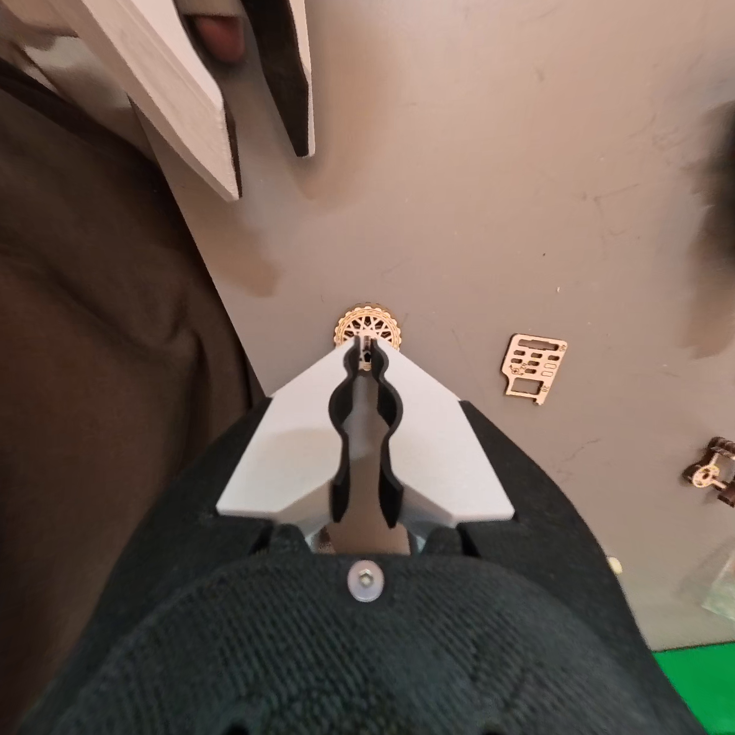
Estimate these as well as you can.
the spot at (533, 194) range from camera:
13.6 centimeters
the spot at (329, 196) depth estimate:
13.9 centimeters
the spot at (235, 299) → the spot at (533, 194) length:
14.9 centimeters
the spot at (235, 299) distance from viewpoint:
15.9 centimeters
